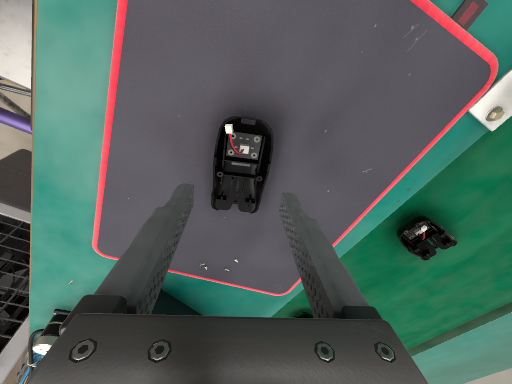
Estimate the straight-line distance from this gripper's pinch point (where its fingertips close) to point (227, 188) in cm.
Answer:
5.0

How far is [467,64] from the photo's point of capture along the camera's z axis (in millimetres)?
165

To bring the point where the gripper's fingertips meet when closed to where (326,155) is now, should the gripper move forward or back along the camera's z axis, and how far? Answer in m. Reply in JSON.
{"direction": "forward", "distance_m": 0.035}

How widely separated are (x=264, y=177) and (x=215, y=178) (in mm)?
42

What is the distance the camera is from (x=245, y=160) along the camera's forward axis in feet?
0.637

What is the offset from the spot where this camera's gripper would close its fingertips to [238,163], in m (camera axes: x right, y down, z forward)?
(-0.002, -0.029, 0.026)

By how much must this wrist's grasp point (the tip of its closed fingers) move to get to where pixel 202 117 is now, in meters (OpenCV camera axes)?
(-0.029, -0.063, 0.011)

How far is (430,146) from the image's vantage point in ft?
0.663

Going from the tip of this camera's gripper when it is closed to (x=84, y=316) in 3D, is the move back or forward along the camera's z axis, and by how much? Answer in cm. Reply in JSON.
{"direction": "back", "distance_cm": 11.4}

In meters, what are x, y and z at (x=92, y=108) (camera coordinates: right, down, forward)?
(-0.124, -0.063, 0.174)

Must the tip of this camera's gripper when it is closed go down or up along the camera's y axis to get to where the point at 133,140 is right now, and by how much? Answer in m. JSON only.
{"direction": "up", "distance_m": 0.047}

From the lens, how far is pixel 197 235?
0.254 m

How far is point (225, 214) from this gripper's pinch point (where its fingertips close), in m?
0.075

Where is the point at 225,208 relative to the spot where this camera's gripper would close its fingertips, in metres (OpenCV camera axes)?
(-0.016, 0.011, 0.055)

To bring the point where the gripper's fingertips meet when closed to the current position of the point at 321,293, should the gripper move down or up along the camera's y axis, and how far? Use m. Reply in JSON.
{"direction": "down", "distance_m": 0.034}

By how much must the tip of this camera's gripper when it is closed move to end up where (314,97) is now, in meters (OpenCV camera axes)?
(0.058, -0.077, 0.006)

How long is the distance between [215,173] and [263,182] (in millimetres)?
41

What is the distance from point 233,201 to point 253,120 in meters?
0.089

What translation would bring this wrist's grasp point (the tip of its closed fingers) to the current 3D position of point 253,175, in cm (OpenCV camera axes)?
(1.1, -2.0, 4.0)

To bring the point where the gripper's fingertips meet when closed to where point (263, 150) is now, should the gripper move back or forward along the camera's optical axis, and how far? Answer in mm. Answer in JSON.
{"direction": "forward", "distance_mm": 24}
